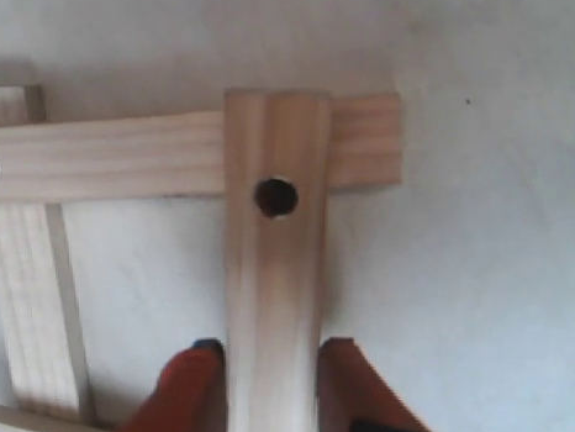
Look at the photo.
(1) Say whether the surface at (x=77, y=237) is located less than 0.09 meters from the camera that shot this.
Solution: no
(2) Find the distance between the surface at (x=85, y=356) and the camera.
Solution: 15.3 centimeters.
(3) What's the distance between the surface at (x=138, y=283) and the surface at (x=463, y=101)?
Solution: 8.4 centimeters
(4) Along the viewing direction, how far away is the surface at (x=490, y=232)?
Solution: 12.2 centimeters or so.
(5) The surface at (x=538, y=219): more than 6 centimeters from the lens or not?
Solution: yes
